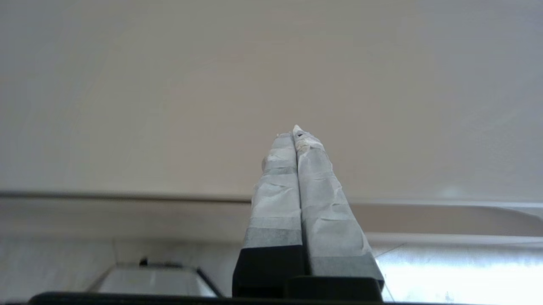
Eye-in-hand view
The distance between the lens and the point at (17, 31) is 9.9 inches.
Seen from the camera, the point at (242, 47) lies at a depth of 10.2 inches.
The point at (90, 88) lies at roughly 10.1 inches from the camera.
